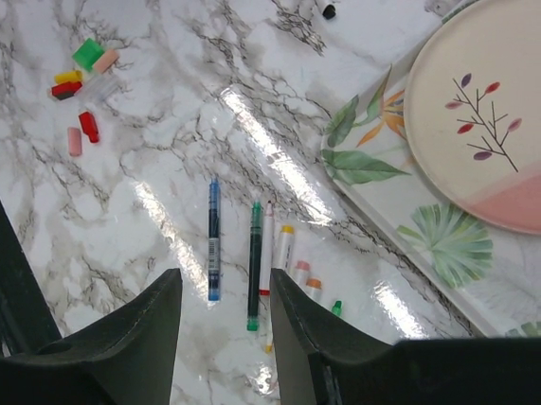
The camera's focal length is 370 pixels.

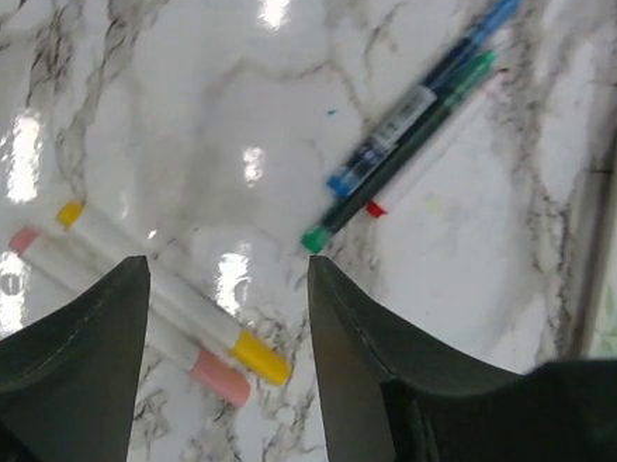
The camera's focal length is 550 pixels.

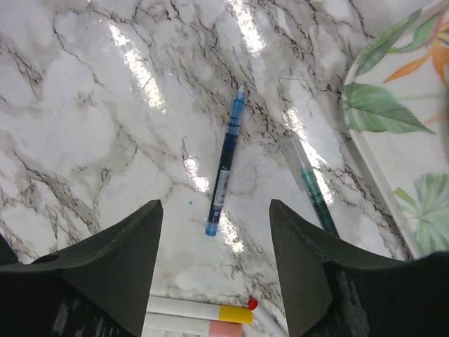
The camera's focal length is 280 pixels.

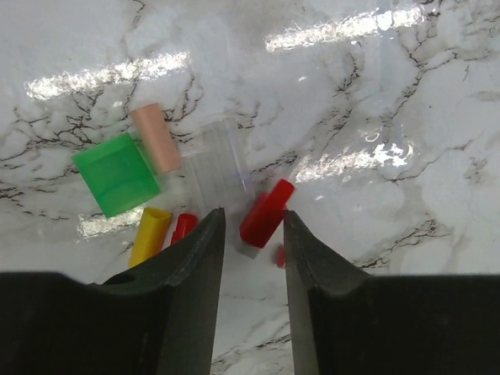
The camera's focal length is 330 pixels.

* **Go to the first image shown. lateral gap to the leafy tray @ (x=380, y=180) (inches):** right by 5
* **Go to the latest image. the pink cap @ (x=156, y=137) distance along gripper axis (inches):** 1
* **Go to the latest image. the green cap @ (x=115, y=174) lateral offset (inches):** left by 2
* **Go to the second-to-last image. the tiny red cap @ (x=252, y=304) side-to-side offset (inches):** right by 1
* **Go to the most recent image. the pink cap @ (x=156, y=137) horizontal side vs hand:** left
